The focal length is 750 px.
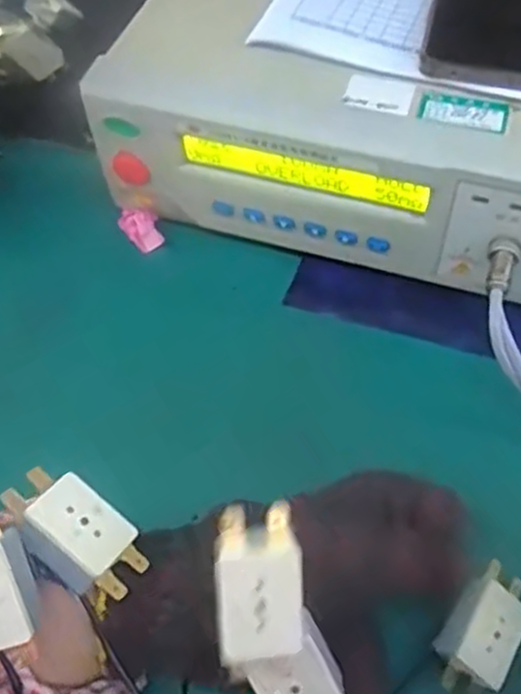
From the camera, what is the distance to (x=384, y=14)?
17.75 inches

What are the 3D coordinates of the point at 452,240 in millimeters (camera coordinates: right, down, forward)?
(112, -62, 430)

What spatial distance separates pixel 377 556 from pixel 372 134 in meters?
0.224

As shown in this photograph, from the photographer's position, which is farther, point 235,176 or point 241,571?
point 235,176

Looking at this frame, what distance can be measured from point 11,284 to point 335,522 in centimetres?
29.4

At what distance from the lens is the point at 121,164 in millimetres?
470

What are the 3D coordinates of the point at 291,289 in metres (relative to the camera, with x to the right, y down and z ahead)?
(0.020, -0.037, 0.480)

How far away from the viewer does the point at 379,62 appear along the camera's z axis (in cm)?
43.0

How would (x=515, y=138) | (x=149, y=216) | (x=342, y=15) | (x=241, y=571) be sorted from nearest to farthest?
(x=241, y=571) → (x=515, y=138) → (x=342, y=15) → (x=149, y=216)

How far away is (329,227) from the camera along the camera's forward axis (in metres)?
0.455

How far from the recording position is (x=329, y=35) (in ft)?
1.445

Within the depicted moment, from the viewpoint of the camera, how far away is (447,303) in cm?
47.3

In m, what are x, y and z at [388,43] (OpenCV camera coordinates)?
(0.077, -0.183, 0.437)

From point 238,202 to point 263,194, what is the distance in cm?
2.0

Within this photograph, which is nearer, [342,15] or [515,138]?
[515,138]

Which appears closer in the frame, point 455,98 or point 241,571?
point 241,571

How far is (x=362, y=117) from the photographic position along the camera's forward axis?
412mm

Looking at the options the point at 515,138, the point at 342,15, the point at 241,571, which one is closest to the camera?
the point at 241,571

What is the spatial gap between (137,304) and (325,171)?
164mm

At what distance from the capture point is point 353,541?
1.023 ft

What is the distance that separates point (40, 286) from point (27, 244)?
31 mm

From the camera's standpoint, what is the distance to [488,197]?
1.299 ft

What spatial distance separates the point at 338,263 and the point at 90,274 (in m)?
0.166
